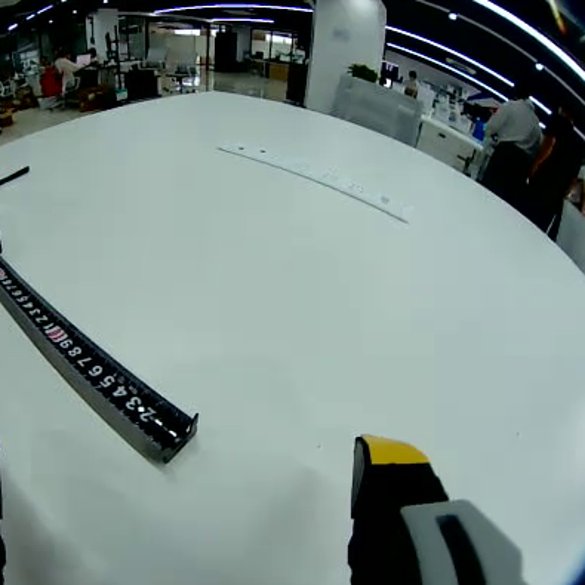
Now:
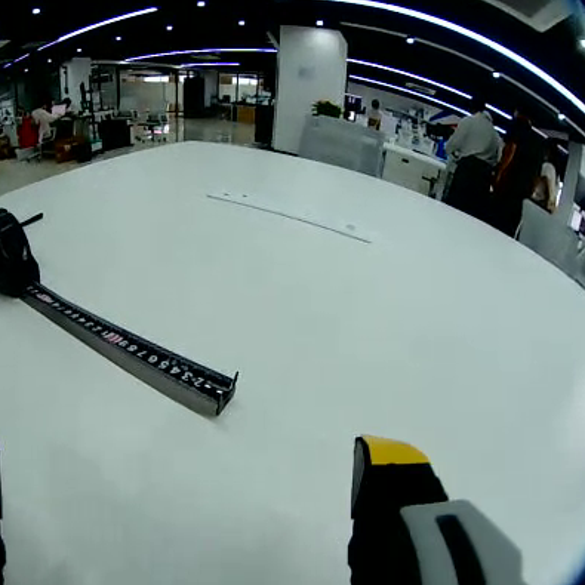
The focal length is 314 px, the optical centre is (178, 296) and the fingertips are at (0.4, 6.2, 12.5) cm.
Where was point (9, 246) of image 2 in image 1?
out of view
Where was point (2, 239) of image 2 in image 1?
out of view
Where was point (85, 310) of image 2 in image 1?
[35, 292]
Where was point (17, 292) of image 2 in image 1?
out of view
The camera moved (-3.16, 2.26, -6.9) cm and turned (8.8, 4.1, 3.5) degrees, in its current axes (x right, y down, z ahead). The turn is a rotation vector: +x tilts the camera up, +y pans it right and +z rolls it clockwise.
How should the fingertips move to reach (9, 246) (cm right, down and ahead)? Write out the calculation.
In image 1: out of view, so can't triangulate
Depth by eye: about 28.4 cm
Right of the camera: about -17.3 cm
Down from the camera: about -5.1 cm
From the fingertips = (right, down, depth) - fingertips = (-17.3, -5.1, 28.4) - (0.4, 6.2, 12.5) = (-17.7, -11.3, 15.9) cm
Between the fingers? no
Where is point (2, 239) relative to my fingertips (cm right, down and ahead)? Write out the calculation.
In image 1: out of view, so can't triangulate
Depth by eye: about 27.7 cm
Right of the camera: about -17.8 cm
Down from the camera: about -5.8 cm
From the fingertips = (right, down, depth) - fingertips = (-17.8, -5.8, 27.7) - (0.4, 6.2, 12.5) = (-18.2, -12.0, 15.2) cm
Between the fingers? no
